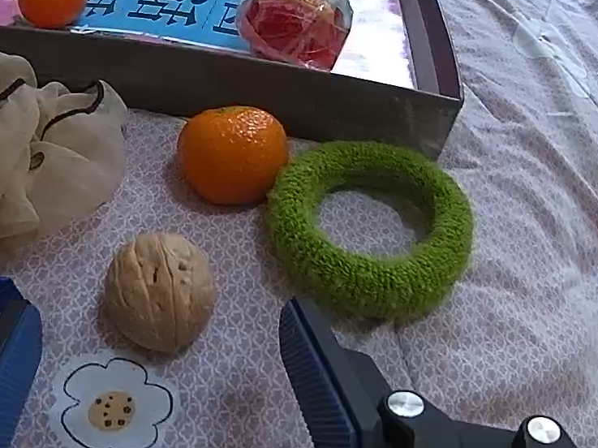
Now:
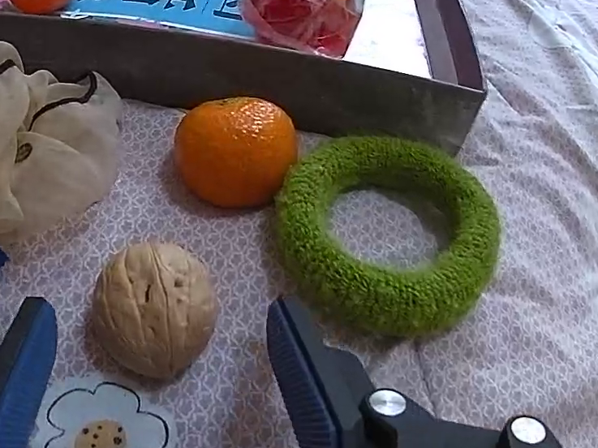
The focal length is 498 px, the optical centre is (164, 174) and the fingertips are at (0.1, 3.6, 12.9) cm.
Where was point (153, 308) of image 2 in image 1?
[160, 287]
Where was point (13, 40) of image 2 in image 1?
[26, 54]
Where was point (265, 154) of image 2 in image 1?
[259, 157]
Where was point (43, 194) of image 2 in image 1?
[56, 198]
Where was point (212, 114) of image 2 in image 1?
[211, 121]
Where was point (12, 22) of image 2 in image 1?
[25, 35]
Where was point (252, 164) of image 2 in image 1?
[247, 165]
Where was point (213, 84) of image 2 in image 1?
[212, 94]
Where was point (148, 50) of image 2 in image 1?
[151, 63]
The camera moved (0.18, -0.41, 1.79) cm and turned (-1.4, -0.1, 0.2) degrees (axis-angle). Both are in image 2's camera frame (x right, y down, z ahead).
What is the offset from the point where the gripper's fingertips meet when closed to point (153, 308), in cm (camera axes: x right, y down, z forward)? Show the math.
Same point in image 1: (160, 287)
Lens distortion: small
Corrected for the turn = (160, 287) rotated by (1.4, 0.1, -0.2) degrees = (161, 274)
Disparity in y = 274 - 308 = -34 px
Pixels from centre = 274 - 174 = 100 px
Depth = (focal length * move down - pixels from centre * move ahead) / disparity = (498 * (-0.41) - 100 * 1.79) / (-34) = (-204.18 - 179) / (-34) = -383.18 / (-34) = 11.3 cm
Right of the camera = (x - centre x) * depth / focal length = (153 - 164) * 11.3 / 498 = -0.2 cm
Down from the camera = (y - centre y) * depth / focal length = (308 - 174) * 11.3 / 498 = 3.0 cm
Offset = (right, down, depth) - fingertips = (-0.2, 3.0, 11.3) - (0.1, 3.6, 12.9) = (-0.3, -0.6, -1.6) cm
Is that point where the fingertips would close? yes
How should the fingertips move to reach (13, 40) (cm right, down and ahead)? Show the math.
Same point in image 1: (26, 54)
Lens distortion: too large to triangulate
Depth by eye: about 19.8 cm
Right of the camera: about -6.4 cm
Down from the camera: about -5.7 cm
Offset = (right, down, depth) - fingertips = (-6.4, -5.7, 19.8) - (0.1, 3.6, 12.9) = (-6.5, -9.3, 6.9) cm
Is that point where the fingertips would close? no
